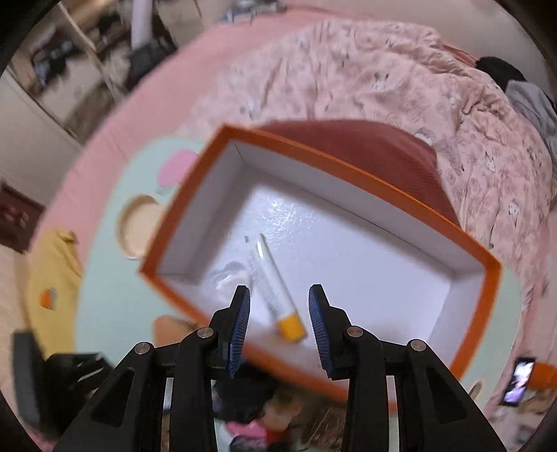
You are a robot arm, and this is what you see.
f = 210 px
[INFO] depth order the spot at pixel [424, 117] vs the spot at pixel [257, 171] - farther: the spot at pixel [424, 117]
[INFO] the spot at pixel [335, 259] observed depth: 170 millimeters
[INFO] z offset the spot at pixel [264, 315] from the spot at pixel [188, 354]: 103 millimeters
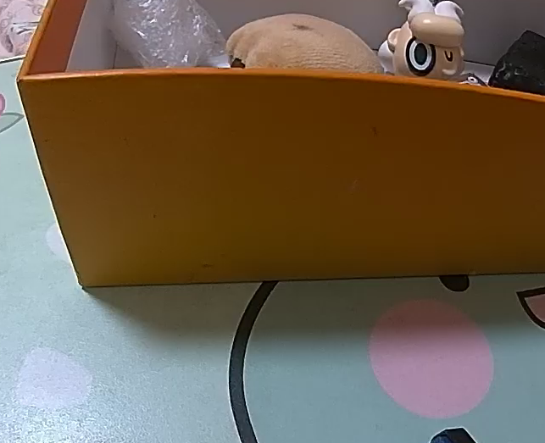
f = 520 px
[INFO] depth order the spot at pixel [44, 269] vs the spot at pixel [82, 83] - farther: the spot at pixel [44, 269]
[INFO] the spot at pixel [230, 235] observed depth: 127 millimeters
[INFO] z offset the spot at pixel [483, 78] from the spot at pixel [262, 116]: 124 millimeters
